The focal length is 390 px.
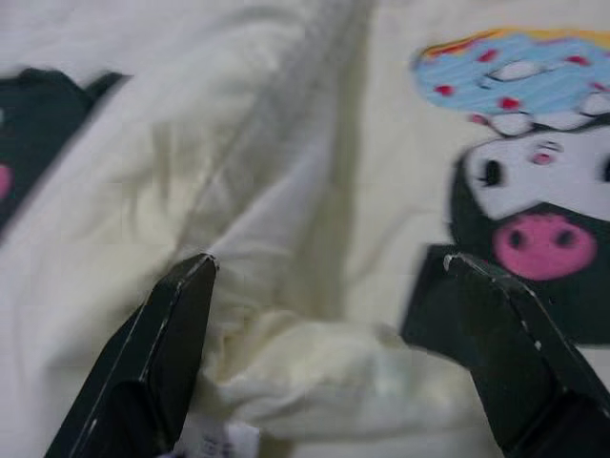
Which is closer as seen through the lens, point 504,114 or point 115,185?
point 115,185

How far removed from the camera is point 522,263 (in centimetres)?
21.5

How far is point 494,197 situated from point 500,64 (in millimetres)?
133

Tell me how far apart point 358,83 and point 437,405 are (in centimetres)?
26.4

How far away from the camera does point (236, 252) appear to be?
12.9 cm

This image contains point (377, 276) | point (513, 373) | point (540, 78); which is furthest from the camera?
point (540, 78)

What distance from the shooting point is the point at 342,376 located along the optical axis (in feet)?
0.356

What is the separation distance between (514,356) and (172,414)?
7.0 cm

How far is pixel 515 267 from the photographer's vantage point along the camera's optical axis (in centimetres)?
21.5

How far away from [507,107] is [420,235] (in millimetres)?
125

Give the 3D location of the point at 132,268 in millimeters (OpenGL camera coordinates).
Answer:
(-47, -11, -104)

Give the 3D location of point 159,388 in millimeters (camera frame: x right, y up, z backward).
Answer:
(-28, -30, -72)

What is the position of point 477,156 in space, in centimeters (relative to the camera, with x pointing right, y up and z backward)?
(11.2, 4.7, -25.7)

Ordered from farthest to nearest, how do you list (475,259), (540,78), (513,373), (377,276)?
1. (540,78)
2. (377,276)
3. (475,259)
4. (513,373)

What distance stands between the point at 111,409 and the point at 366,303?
163 millimetres

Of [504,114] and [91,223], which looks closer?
[91,223]

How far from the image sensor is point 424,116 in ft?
0.944

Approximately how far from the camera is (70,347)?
91 millimetres

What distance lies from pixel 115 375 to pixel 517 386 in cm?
7.6

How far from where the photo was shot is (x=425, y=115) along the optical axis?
11.35 inches

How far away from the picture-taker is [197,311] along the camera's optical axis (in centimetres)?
9.4

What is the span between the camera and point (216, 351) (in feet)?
0.330

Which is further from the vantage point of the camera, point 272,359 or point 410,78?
point 410,78
